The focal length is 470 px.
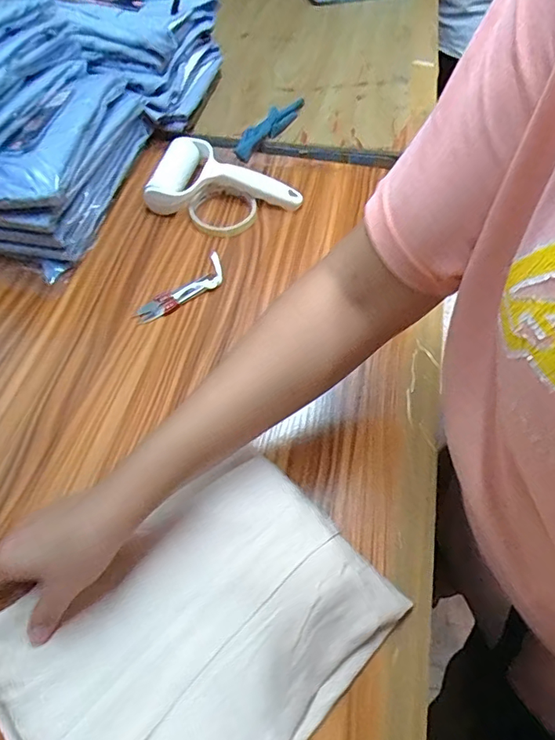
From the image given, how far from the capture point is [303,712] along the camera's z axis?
1.041 feet

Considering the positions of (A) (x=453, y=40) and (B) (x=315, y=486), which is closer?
(B) (x=315, y=486)

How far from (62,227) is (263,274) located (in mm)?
227

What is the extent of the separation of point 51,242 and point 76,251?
0.030 meters

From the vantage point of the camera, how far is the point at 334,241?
1.939ft

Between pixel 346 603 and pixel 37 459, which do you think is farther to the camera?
pixel 37 459

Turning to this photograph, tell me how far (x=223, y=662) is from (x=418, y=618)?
14.9cm

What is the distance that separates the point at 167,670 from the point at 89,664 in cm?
5.5

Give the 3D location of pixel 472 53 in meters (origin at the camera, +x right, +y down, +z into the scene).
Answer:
(0.096, -0.156, 0.233)

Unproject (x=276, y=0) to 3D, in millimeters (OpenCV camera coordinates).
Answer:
(-2, -772, 989)

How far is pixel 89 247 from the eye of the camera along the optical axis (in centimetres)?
56.9

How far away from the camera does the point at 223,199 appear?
0.628 meters

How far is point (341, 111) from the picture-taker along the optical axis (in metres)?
0.725

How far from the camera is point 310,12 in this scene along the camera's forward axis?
94.0 centimetres

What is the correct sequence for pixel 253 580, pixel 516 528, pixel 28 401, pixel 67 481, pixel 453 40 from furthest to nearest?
pixel 453 40, pixel 28 401, pixel 67 481, pixel 253 580, pixel 516 528

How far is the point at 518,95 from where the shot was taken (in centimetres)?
20.8

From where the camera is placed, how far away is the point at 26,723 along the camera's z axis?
30.9 centimetres

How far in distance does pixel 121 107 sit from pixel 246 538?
549mm

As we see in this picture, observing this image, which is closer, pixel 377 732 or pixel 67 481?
pixel 377 732

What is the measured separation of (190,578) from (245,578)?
0.041 meters

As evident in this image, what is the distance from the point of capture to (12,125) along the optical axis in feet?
1.648

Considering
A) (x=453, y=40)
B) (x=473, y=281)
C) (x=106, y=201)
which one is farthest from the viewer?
(x=453, y=40)

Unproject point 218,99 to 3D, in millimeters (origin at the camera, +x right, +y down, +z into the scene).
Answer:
(-93, -423, 742)
